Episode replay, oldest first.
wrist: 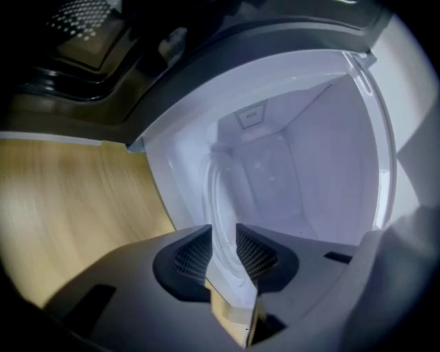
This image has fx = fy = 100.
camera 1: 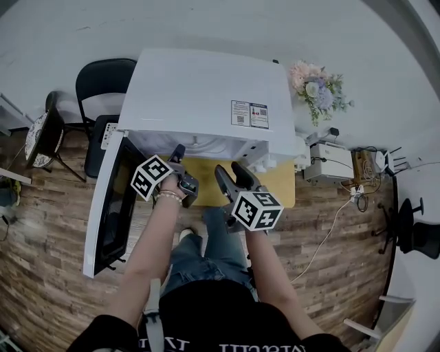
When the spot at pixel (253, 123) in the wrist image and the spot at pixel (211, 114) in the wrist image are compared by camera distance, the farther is the spot at pixel (253, 123) in the wrist image.
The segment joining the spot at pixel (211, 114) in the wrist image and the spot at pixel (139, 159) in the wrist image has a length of 92 millimetres.
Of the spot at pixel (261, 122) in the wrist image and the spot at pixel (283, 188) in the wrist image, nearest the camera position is the spot at pixel (261, 122) in the wrist image.
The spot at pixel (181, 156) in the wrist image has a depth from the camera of 100 millimetres.
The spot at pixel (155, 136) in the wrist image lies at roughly 80 millimetres from the camera.
